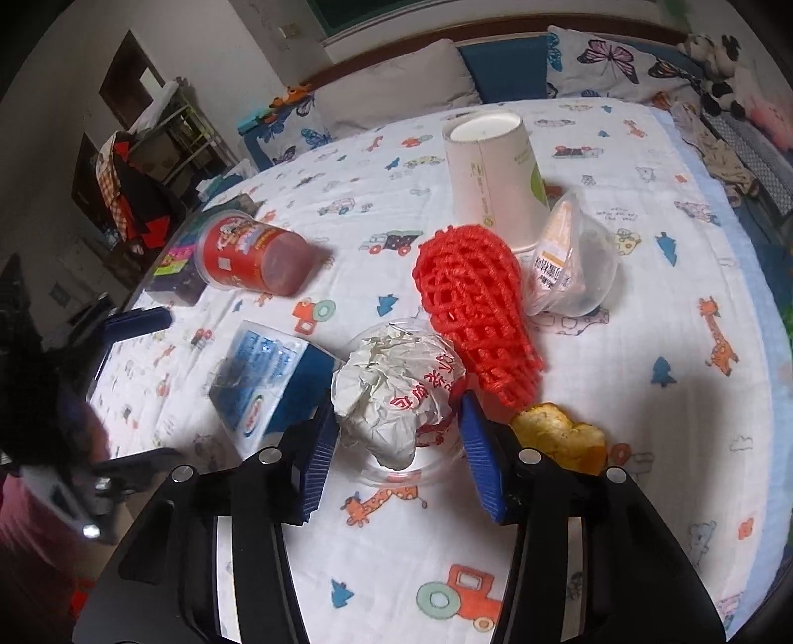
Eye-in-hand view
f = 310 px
If a sideways scanning beam hits the orange peel after the crumpled white paper wrapper, is it travelling toward the left or right?
A) right
B) left
A

If pixel rows were numbered from the bottom of the photo upward, which of the upturned paper cup or the orange peel would sit on a higher-numbered row?
A) the orange peel
B) the upturned paper cup
B

Turn the image upside down: which of the orange peel or the upturned paper cup would now appear lower?
A) the upturned paper cup
B) the orange peel
A

If you cut the picture in two and binned the half without the part of the blue-and-white milk carton at 268,382, which half, left or right, did you bin?
A) left
B) right
B

Towing the orange peel and the upturned paper cup away from the lens together, is the orange peel the trailing one?
A) yes
B) no
A

If a zoomed-in crop is centered on the orange peel and I want it on the crumpled white paper wrapper instead, which way do I slide the crop, right or left?
A) left
B) right
A

